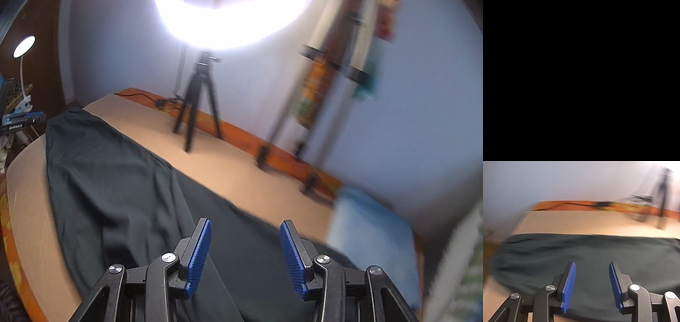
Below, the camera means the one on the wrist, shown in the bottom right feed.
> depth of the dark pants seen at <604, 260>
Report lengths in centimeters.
That's 24.7 cm.
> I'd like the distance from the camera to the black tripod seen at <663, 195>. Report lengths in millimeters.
284 mm, roughly.
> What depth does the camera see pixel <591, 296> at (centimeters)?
Roughly 19.3 cm from the viewpoint.
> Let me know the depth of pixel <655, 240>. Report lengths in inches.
Its depth is about 11.2 in.
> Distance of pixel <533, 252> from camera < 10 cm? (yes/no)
no
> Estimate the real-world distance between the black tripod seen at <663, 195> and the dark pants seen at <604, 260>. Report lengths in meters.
Close to 0.273 m.
